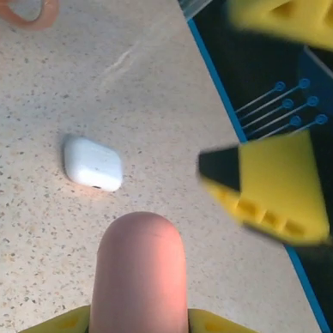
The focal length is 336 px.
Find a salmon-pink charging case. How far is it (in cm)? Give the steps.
Pixel: (138, 291)
Edges: (90, 312), (187, 312)
Size in the image = 187 − 90 = 97 px
True size ≈ 2.0 cm
Depth = focal length × true size / size in the image = 336 × 2.0 / 97 = 6.9 cm
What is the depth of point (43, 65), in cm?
31.9
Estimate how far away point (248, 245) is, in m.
0.495
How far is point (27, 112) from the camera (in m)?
0.285
